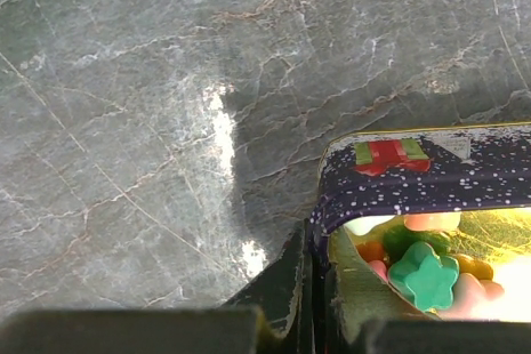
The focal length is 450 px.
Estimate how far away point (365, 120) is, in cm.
15.7
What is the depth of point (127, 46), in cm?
14.3
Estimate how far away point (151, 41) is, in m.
0.143
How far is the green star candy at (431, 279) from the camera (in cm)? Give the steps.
Actual size: about 2.3 cm
Endpoints: (404, 255), (452, 299)
Size in pixels = sqrt((452 - 404)^2 + (299 - 255)^2) = 65 px
Depth = focal length * actual size / size in pixels = 450 * 2.3 / 65 = 15.9 cm
